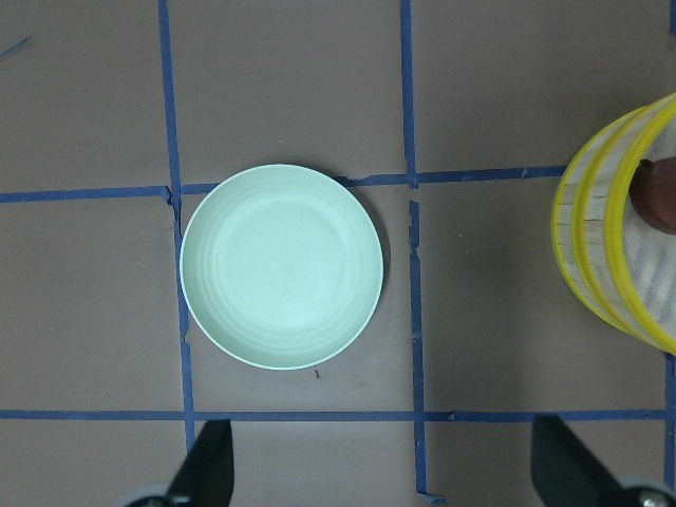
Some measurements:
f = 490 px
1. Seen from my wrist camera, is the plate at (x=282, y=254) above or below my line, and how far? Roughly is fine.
up 2cm
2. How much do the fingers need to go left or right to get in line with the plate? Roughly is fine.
left 7cm
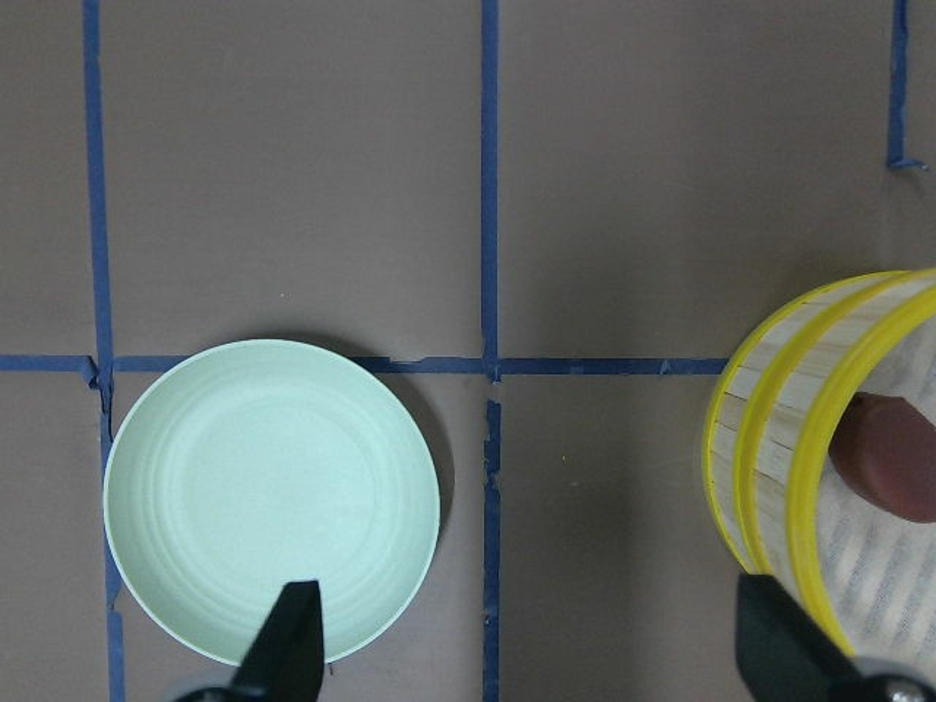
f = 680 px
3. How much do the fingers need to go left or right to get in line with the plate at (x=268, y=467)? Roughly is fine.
left 14cm
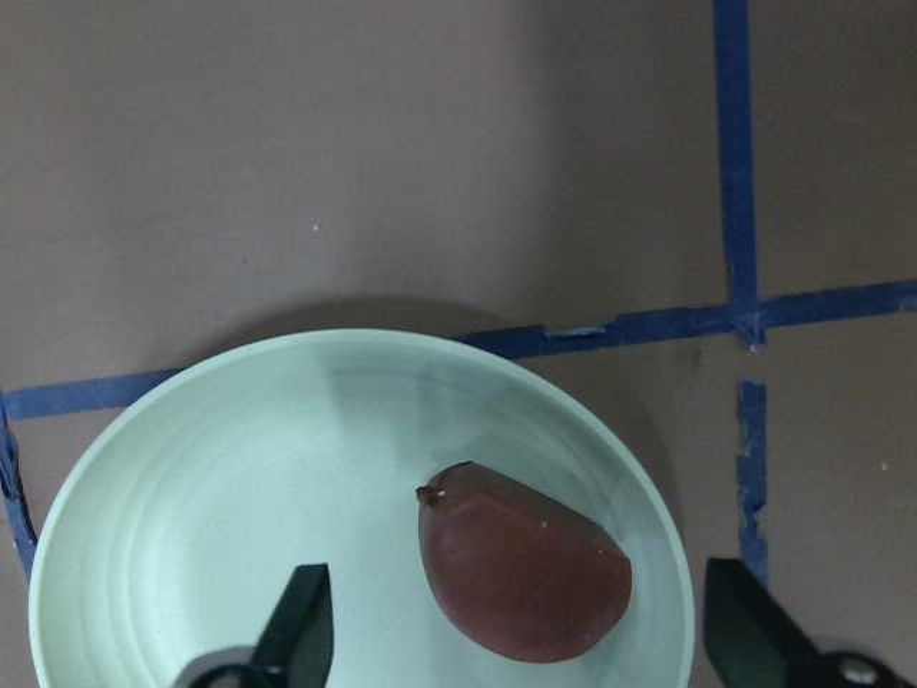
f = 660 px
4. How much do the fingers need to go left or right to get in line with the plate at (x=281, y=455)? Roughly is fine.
left 7cm
